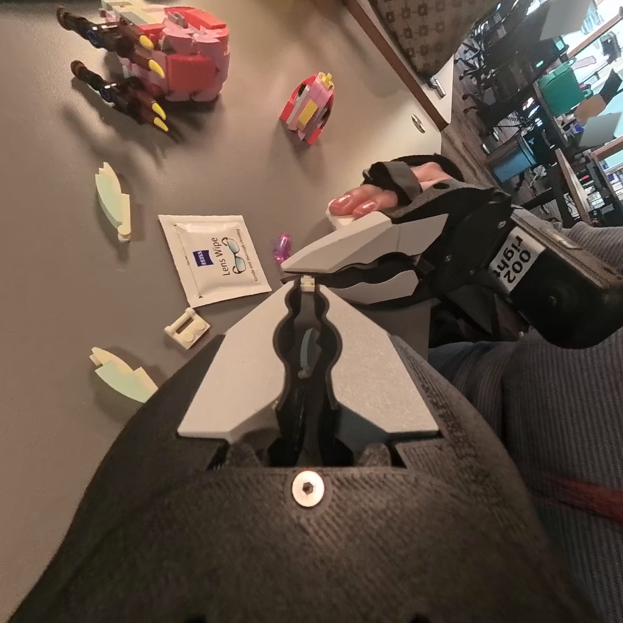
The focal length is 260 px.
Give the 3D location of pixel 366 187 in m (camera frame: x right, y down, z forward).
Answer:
(0.034, -0.078, 0.164)

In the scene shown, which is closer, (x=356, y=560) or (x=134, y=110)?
(x=356, y=560)

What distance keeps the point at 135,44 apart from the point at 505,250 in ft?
0.816

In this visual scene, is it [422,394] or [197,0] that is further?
[197,0]

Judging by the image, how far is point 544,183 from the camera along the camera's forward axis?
13.671ft

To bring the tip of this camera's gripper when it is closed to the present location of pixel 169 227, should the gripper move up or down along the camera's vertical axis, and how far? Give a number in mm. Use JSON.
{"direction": "up", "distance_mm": 30}

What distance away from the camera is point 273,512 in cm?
4.7

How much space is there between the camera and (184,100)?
0.552ft

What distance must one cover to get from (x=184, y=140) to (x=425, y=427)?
20.3 cm

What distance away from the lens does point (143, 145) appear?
150mm

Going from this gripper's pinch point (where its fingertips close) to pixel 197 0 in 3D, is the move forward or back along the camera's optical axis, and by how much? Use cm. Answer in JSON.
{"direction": "forward", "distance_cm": 6.1}

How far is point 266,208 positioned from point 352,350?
0.463 feet

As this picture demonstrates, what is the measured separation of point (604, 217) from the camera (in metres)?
3.516

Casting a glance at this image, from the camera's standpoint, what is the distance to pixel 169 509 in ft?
0.155

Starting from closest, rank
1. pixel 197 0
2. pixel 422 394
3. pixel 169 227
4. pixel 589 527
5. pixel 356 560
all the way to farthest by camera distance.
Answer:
pixel 356 560, pixel 422 394, pixel 169 227, pixel 589 527, pixel 197 0

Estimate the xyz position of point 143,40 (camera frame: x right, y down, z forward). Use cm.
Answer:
(-7.7, -12.4, 11.9)

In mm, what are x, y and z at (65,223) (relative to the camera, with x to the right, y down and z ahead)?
(-110, -40, 117)

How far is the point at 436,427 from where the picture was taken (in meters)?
0.065

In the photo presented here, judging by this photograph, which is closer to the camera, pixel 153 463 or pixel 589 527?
pixel 153 463

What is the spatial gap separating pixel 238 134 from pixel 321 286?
0.149m

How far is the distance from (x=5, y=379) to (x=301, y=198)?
196 millimetres

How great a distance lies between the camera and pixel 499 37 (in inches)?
142.56

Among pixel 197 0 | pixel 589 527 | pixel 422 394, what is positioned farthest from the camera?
pixel 197 0

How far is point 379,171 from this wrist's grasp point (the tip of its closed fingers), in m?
0.083

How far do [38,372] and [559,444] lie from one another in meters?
0.325

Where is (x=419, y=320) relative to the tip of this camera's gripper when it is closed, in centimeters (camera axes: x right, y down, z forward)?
(10.6, 2.4, 10.7)

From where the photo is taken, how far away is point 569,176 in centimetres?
223.5
